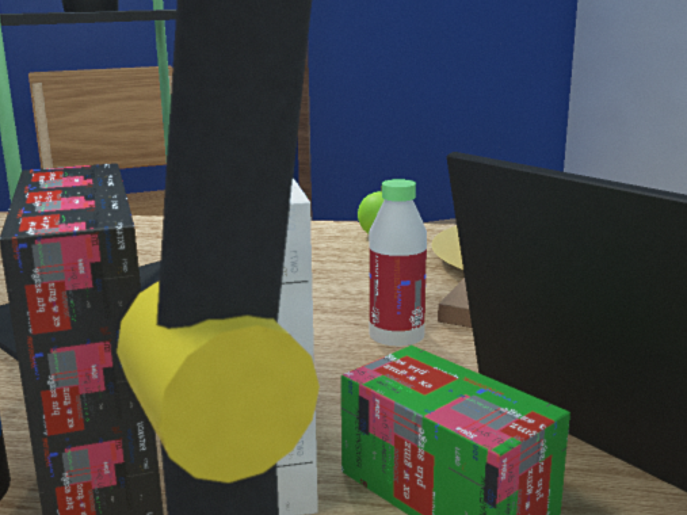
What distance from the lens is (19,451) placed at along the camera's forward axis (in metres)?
0.546

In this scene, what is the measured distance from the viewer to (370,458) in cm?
49.3

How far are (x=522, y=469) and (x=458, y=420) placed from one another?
1.70 inches

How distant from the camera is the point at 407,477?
1.541 ft

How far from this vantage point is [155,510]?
411 mm

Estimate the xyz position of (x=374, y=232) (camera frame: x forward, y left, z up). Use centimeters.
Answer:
(69.1, -2.8, 2.3)

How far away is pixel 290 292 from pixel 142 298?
16.4cm

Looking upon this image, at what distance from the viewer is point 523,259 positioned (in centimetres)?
51.9

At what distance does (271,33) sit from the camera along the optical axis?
21.9 cm

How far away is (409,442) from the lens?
18.12 inches

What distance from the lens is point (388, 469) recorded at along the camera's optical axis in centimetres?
48.2

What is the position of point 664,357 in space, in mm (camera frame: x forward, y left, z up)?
(463, -193, -60)
